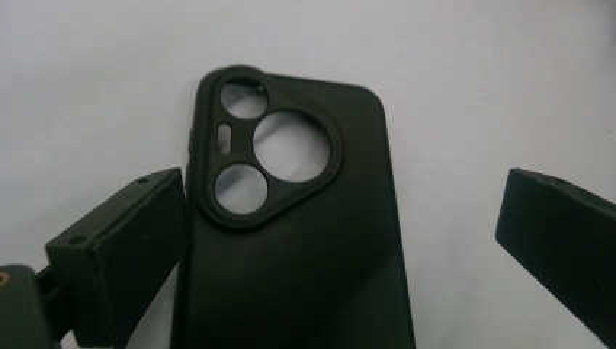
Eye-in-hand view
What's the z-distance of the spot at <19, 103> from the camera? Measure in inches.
Around 4.3 in
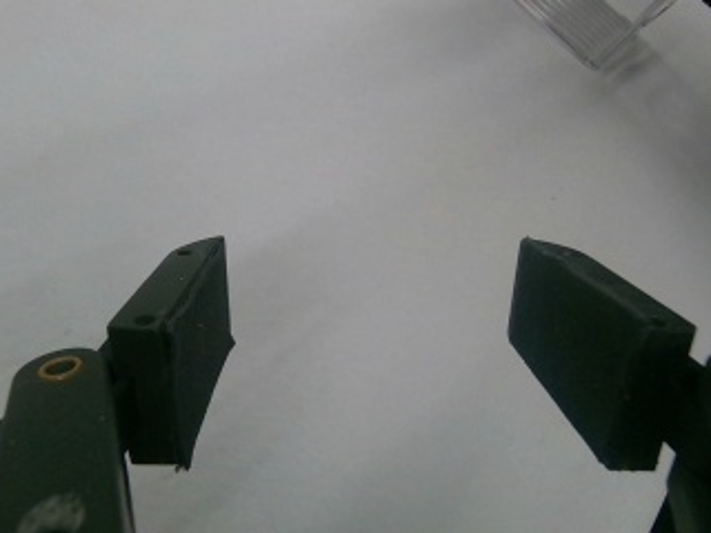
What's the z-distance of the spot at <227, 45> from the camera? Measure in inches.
Around 8.8 in
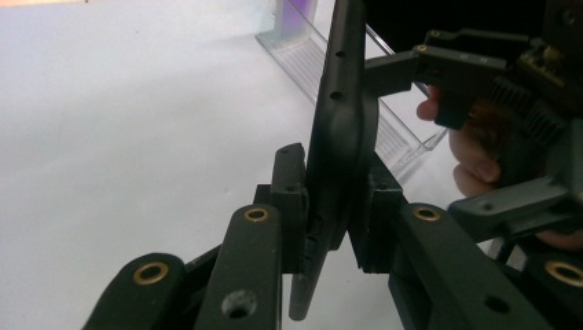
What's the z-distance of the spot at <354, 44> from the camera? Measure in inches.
Around 3.6 in
